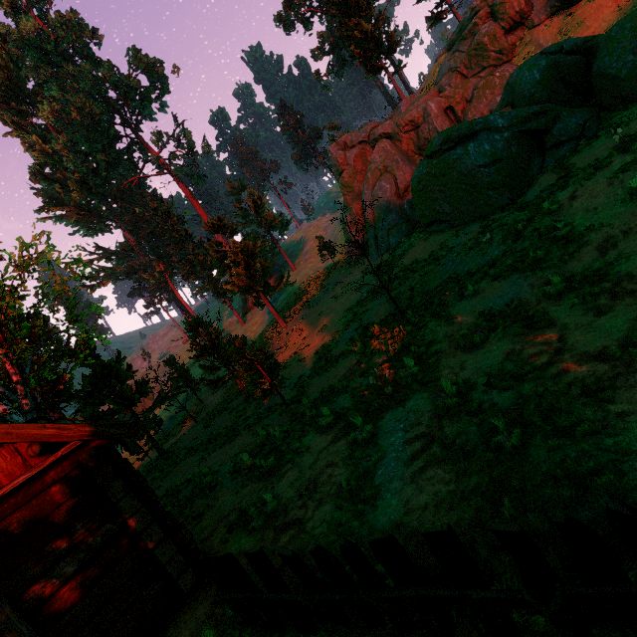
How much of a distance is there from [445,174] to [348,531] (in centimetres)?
1893

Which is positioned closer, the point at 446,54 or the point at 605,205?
the point at 605,205

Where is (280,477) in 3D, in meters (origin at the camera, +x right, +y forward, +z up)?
(-1.00, 8.29, -4.13)

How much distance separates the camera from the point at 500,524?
254 cm

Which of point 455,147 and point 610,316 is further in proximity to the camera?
point 455,147

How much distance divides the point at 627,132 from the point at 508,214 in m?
5.54

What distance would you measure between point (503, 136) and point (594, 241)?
9902 millimetres

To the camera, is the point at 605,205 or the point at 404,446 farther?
the point at 605,205

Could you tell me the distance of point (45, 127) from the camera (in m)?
55.8

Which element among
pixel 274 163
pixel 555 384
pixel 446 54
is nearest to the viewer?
pixel 555 384

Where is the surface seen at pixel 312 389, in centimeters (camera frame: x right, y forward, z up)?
(-28, 1367, -305)

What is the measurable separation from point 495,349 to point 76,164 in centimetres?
6095

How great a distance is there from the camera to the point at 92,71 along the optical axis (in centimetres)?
4269

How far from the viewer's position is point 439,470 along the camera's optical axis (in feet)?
17.3

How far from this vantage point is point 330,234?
51.3 m

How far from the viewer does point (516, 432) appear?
4.75m

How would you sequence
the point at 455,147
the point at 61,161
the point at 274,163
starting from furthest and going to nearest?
the point at 274,163
the point at 61,161
the point at 455,147

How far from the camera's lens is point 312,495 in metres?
6.77

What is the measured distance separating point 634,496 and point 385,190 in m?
26.1

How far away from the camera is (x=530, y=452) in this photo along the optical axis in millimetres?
4539

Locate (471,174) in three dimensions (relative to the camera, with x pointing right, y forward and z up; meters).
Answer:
(8.06, 16.81, 7.59)

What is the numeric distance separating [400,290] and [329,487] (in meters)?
11.6

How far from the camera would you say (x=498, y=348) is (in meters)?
7.59
